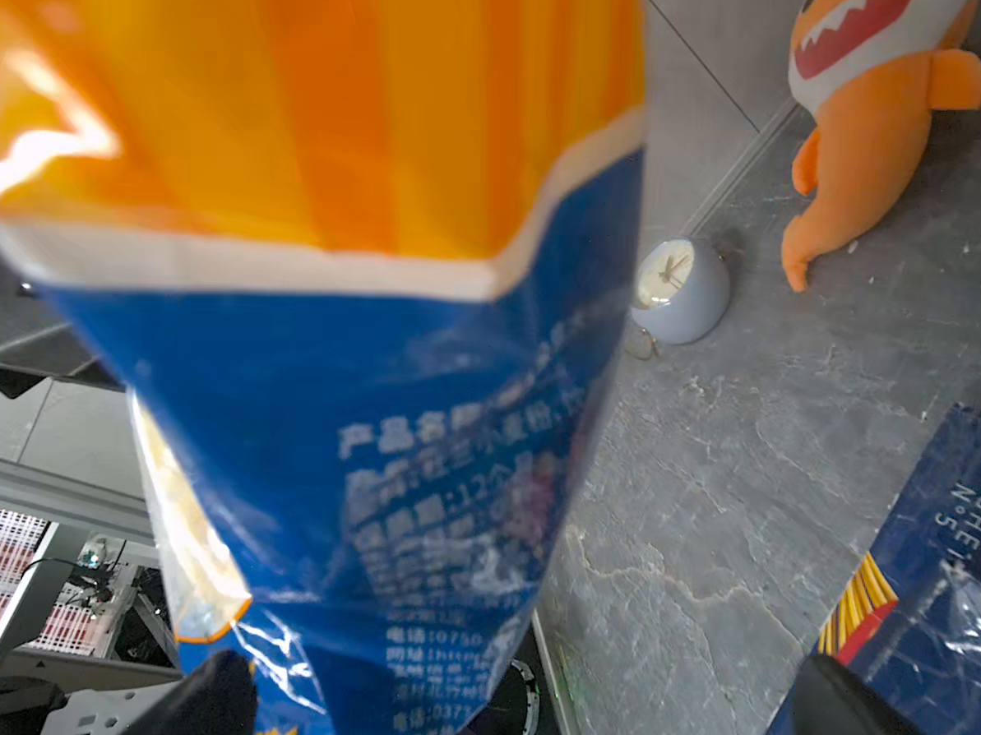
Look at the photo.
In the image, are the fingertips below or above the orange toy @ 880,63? In the image, the fingertips are below the orange toy @ 880,63.
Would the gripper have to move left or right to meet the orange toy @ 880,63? For alignment with the orange toy @ 880,63, the direction of travel is right.
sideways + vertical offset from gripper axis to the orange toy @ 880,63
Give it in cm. To line the gripper up with the orange toy @ 880,63 in its own frame, it should move 23.4 centimetres right and 8.7 centimetres up.
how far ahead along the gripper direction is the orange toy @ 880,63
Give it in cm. Moving straight along its axis, the tool tip reaches the level of the orange toy @ 880,63 after 33.5 centimetres.
